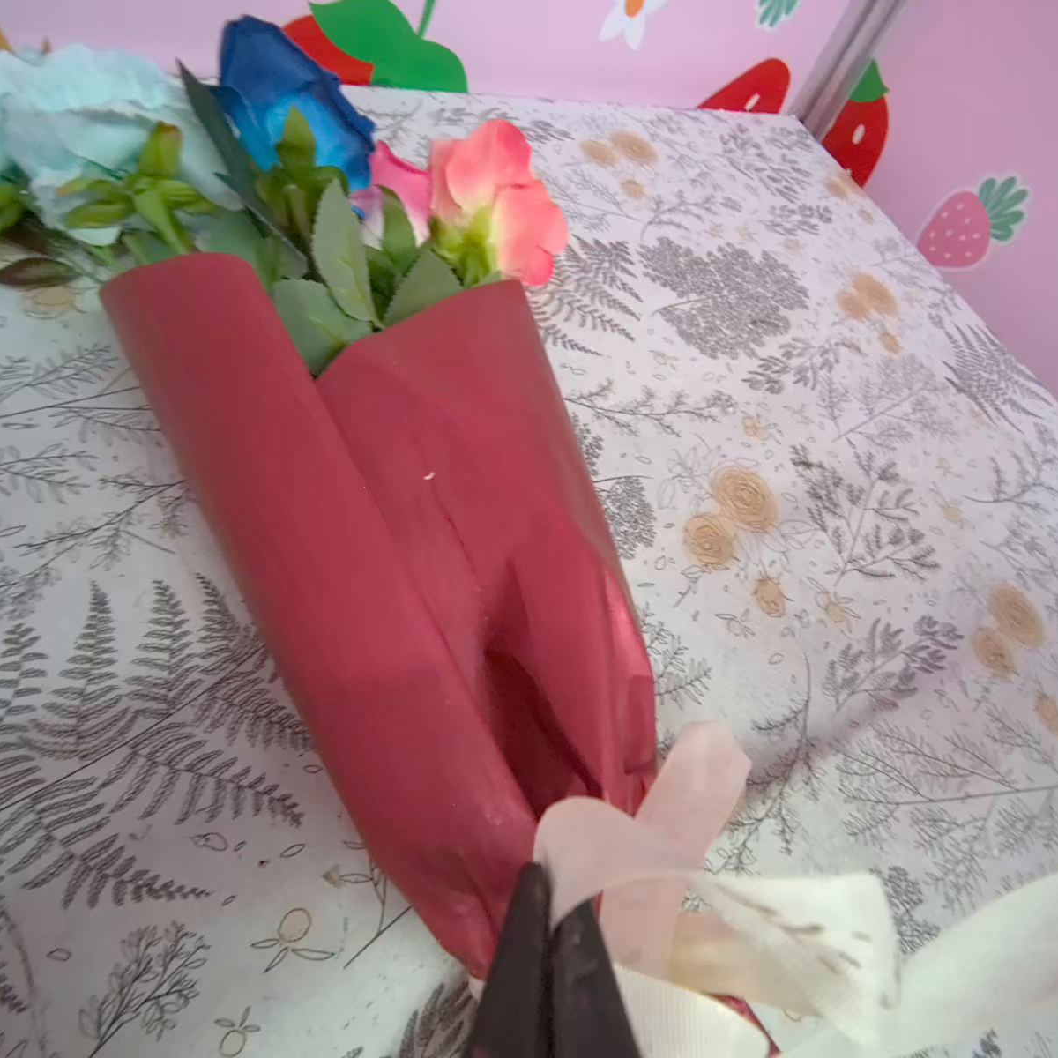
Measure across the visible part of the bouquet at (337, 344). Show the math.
Physical size ≈ 29.6 cm
Opposite edges: (128, 56), (651, 775)
Apparent size = √((651 − 128)² + (775 − 56)²) = 889 px
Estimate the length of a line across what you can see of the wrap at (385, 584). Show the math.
Physical size ≈ 11.9 cm
Opposite edges: (266, 641), (591, 486)
Apparent size = √((591 − 266)² + (641 − 486)²) = 360 px
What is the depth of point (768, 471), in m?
0.336
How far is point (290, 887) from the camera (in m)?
0.178
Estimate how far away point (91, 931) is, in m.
0.160
